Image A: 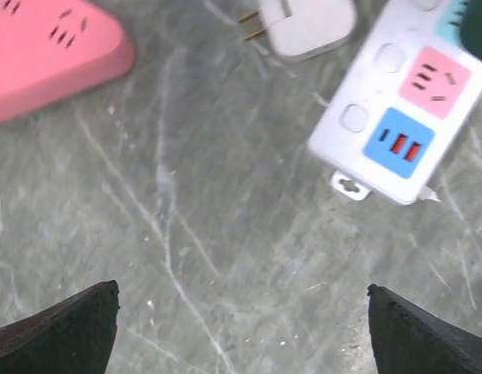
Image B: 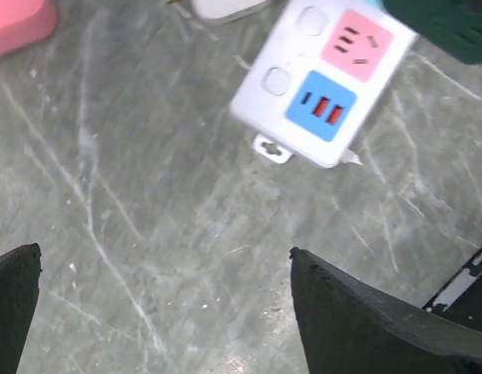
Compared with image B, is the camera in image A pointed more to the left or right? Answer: left
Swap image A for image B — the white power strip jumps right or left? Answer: left
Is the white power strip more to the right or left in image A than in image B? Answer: right
